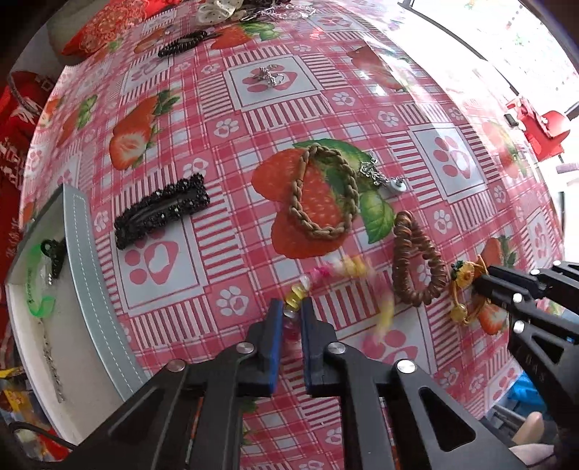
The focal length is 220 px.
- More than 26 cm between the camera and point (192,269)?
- nope
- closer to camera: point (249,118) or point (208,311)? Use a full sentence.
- In this photo, of point (249,118) and point (208,311), the one closer to the camera is point (208,311).
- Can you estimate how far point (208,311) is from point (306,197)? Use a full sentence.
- The Euclidean distance from point (306,197) to point (208,311) measures 9.5 cm.
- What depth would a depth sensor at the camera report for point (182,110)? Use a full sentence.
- The z-distance from the camera to point (182,110) is 15.0 cm.
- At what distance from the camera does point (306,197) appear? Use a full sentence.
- The range from the camera to point (306,197) is 13.9 cm.
